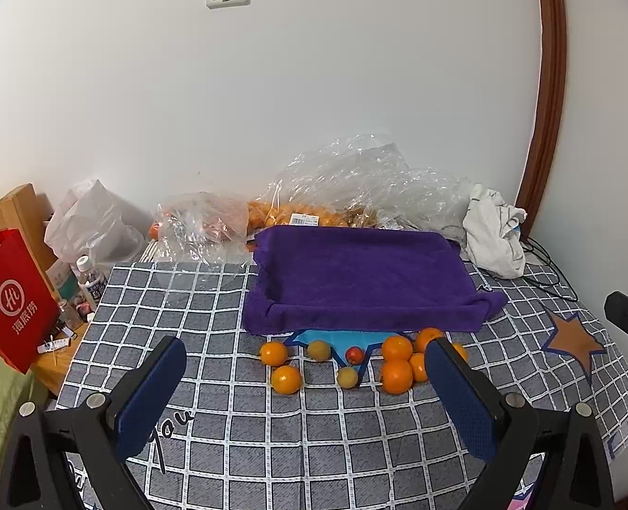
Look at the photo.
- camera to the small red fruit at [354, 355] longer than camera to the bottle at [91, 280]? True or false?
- False
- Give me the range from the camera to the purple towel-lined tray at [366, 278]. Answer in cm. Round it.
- 47 centimeters
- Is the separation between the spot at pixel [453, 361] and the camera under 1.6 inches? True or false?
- False
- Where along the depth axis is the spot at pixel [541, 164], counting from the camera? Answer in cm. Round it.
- 58 centimeters
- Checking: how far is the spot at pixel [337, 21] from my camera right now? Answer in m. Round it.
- 0.44 meters
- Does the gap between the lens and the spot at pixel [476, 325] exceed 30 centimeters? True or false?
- True
